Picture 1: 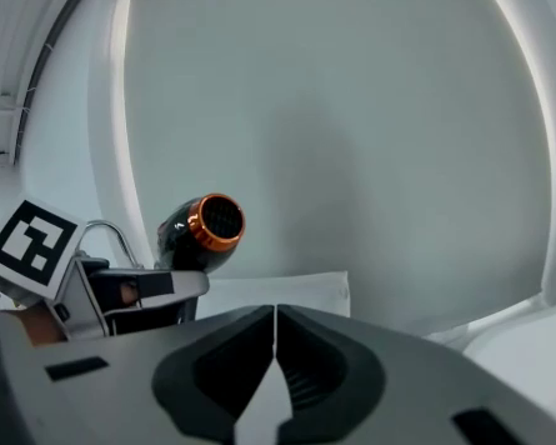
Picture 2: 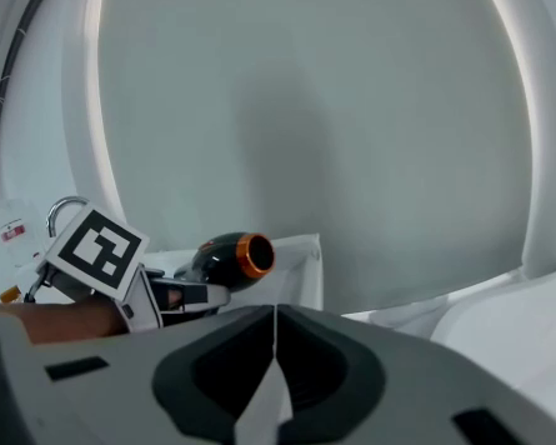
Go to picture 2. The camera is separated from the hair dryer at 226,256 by 20.0 cm.
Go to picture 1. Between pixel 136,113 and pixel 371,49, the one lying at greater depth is pixel 136,113.
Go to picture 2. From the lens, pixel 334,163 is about 43.9 cm away.
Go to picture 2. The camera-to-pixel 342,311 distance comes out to 58.6 cm.
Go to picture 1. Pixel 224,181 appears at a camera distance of 52.8 cm.
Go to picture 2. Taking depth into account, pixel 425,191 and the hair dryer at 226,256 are 50.3 cm apart.
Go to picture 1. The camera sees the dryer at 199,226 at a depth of 15.5 cm.
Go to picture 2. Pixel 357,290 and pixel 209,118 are 66.7 cm apart.
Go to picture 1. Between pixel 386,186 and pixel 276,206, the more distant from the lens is pixel 276,206.
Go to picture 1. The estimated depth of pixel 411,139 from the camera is 37.2 cm.
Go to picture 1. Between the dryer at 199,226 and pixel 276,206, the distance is 35.8 cm.
